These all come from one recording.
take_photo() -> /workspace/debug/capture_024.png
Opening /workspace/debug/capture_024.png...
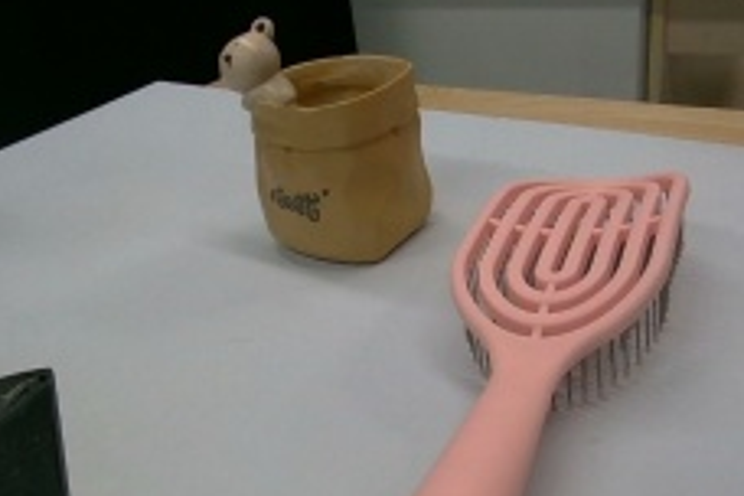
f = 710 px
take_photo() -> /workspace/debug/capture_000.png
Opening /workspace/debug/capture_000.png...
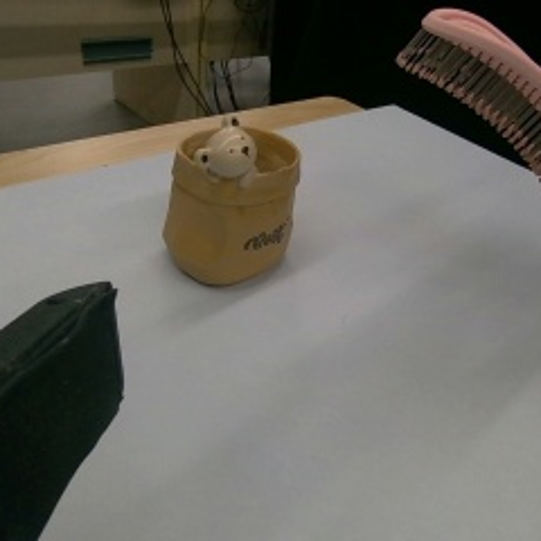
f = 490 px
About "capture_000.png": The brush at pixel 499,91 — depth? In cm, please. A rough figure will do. Close to 24 centimetres.
